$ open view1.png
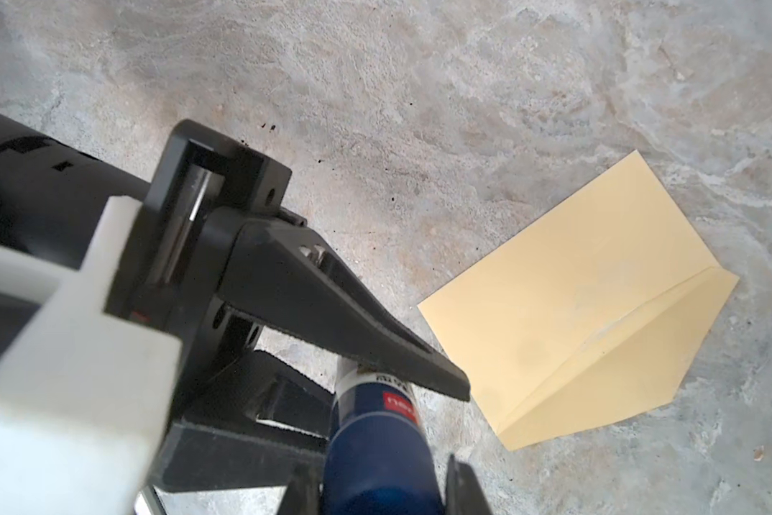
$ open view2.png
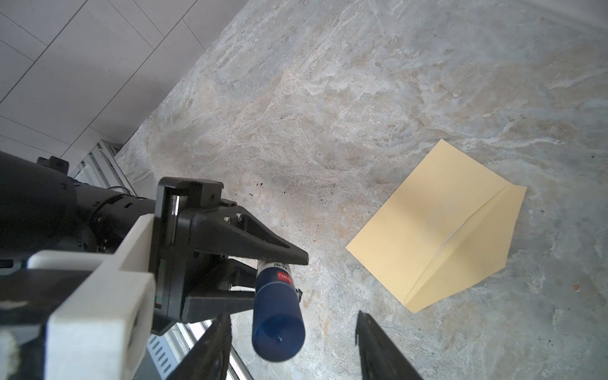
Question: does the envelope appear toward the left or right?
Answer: right

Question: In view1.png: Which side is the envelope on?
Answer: right

